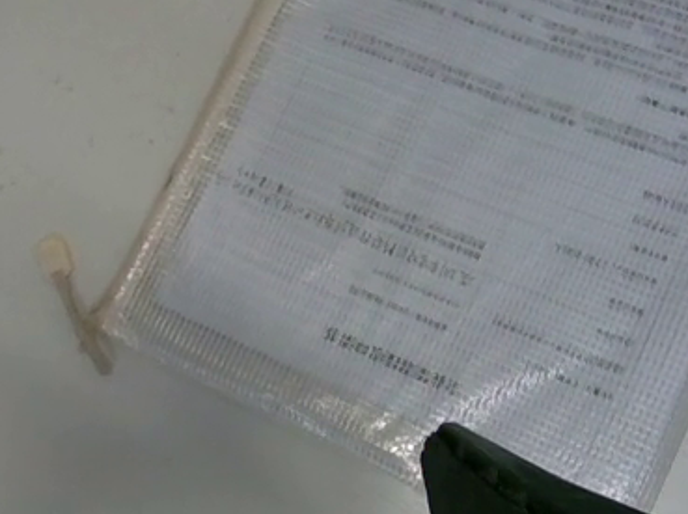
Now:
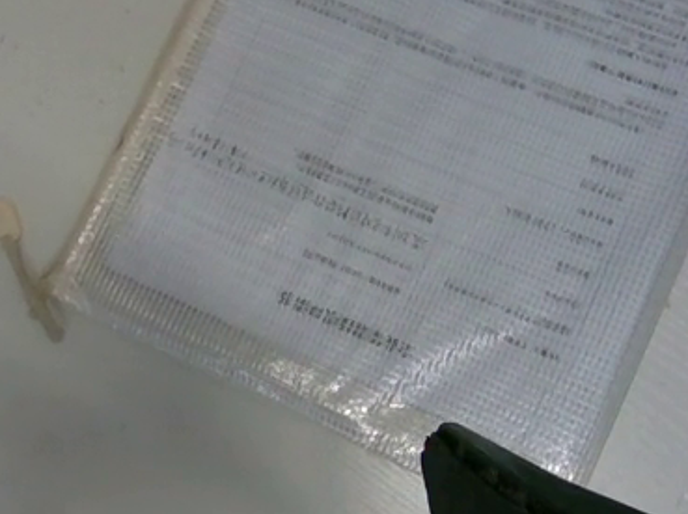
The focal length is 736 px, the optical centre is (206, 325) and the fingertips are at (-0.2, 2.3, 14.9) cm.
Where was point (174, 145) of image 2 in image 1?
[221, 183]
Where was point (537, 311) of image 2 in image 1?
[589, 349]
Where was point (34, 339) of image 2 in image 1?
[83, 373]
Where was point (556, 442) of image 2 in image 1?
[610, 483]
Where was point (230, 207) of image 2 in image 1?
[276, 244]
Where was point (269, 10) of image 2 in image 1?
[315, 50]
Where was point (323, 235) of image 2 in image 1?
[369, 272]
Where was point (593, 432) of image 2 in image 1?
[650, 474]
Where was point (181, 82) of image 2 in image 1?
[229, 122]
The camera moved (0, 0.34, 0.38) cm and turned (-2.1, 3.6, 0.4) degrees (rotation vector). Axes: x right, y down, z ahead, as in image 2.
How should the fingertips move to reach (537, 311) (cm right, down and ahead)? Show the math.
In image 1: (589, 349)
Lens distortion: small
With the camera's turn undone = (589, 349) rotated by (2.1, -3.6, -0.4) degrees = (532, 319)
Disparity in y = 319 - 311 = 8 px, too small to triangulate
Estimated depth ≈ 30.2 cm
Right of the camera = (x - centre x) · depth / focal length = (537 - 206) · 30.2 / 736 = 13.6 cm
Down from the camera = (y - centre y) · depth / focal length = (311 - 325) · 30.2 / 736 = -0.6 cm
Offset = (right, down, depth) - fingertips = (13.6, -0.6, 30.2) - (-0.2, 2.3, 14.9) = (13.8, -2.9, 15.3) cm
If I closed now, would that point be between the fingertips? no
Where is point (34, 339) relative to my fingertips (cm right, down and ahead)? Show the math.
In image 1: (83, 373)
Lens distortion: small
With the camera's turn undone = (83, 373) rotated by (2.1, -3.6, -0.4) degrees = (35, 347)
Disparity in y = 347 - 339 = 8 px, too small to triangulate
Estimated depth ≈ 32.3 cm
Right of the camera = (x - centre x) · depth / focal length = (34 - 206) · 32.3 / 736 = -7.5 cm
Down from the camera = (y - centre y) · depth / focal length = (339 - 325) · 32.3 / 736 = 0.6 cm
Offset = (right, down, depth) - fingertips = (-7.5, 0.6, 32.3) - (-0.2, 2.3, 14.9) = (-7.3, -1.7, 17.4) cm
If I closed now, would that point be between the fingertips? no
